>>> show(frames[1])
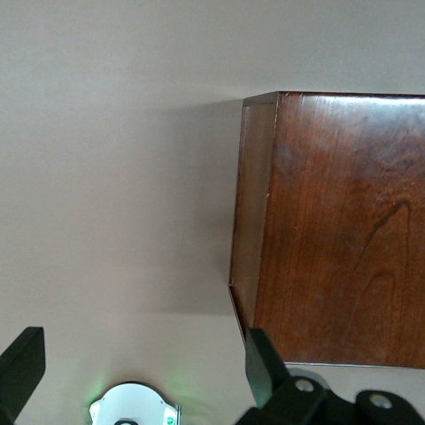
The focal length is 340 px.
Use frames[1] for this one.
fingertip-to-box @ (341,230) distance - 32.4 cm
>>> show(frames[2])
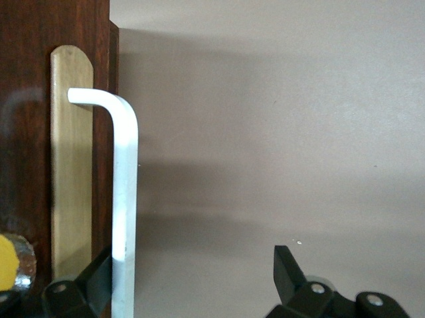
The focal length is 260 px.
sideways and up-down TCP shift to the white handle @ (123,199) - 3.3 cm left; 4.8 cm up
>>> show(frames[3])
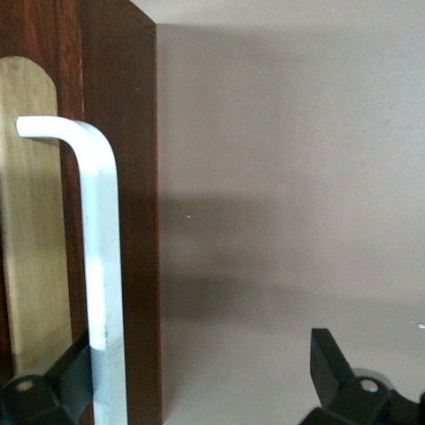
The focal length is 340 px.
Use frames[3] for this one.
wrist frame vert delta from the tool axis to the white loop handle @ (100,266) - 4.8 cm up
